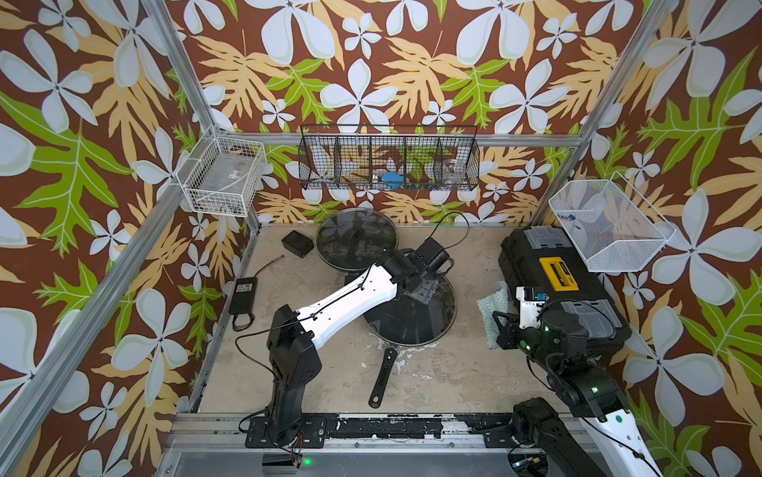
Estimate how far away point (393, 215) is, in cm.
124.3
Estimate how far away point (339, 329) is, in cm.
51.6
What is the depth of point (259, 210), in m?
1.217
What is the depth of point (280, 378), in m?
0.524
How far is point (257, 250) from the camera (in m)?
1.157
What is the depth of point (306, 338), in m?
0.454
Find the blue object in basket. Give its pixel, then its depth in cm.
(392, 179), 96.0 cm
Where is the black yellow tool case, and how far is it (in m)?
(543, 259), 0.903 m
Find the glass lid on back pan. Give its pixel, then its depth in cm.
(349, 239), 95.4 cm
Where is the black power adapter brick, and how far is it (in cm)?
(243, 299), 98.9 cm
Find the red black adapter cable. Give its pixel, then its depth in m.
(236, 329), 0.927 m
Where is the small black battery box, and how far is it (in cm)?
(300, 245), 110.9 cm
